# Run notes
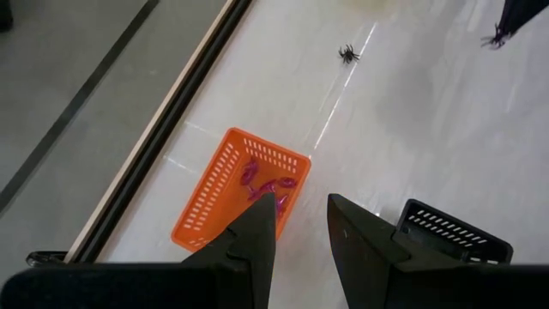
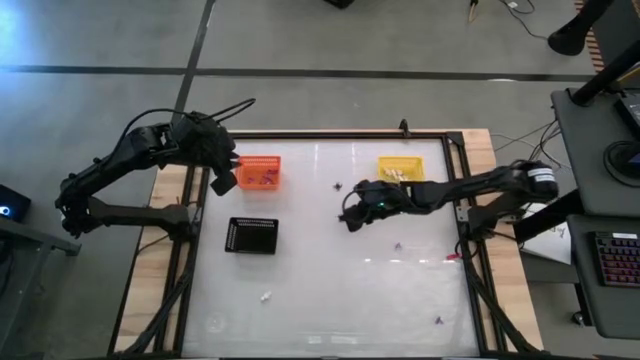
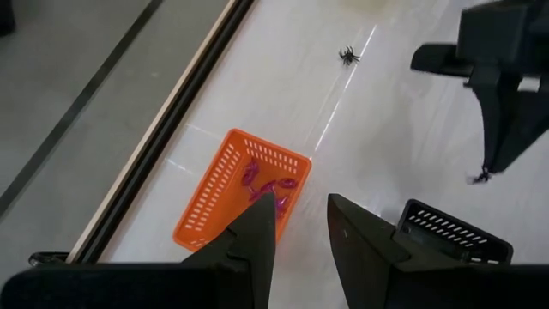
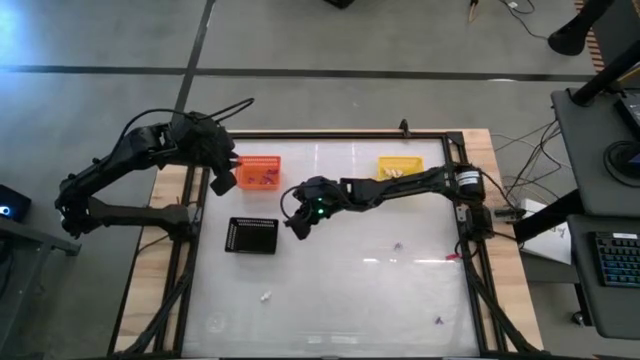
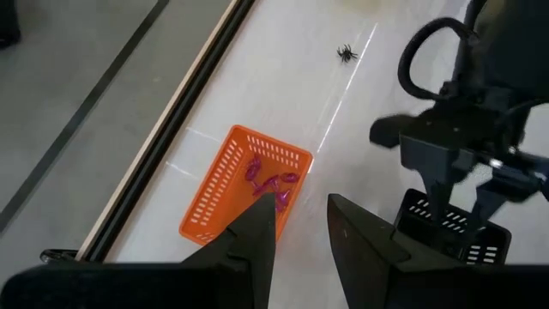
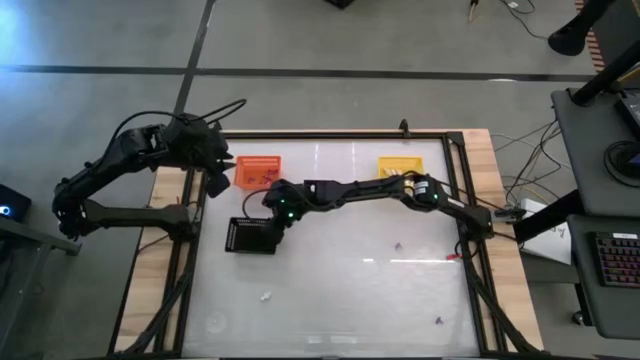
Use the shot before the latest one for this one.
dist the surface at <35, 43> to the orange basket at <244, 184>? Best guess: 214.6 cm.
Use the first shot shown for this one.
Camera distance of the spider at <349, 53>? The depth is 43.1 cm.
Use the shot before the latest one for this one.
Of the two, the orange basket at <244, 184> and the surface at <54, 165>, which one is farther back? The surface at <54, 165>, I'd say.
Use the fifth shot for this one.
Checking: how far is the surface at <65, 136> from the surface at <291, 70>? Estimated: 155.0 cm.
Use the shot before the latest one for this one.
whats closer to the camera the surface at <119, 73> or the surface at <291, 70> The surface at <291, 70> is nearer.
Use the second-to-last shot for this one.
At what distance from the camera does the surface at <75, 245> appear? 127.1 cm.
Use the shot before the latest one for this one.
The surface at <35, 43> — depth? The depth is 174.4 cm.
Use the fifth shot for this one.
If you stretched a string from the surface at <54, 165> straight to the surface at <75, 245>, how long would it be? ~45.9 cm
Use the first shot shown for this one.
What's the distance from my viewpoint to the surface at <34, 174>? Its depth is about 138.0 cm.
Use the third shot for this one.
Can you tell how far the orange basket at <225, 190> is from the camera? Maybe 38.1 cm.
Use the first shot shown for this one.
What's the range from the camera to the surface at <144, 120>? Around 140.4 cm.
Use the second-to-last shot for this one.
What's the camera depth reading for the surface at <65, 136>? Somewhere near 147.8 cm.
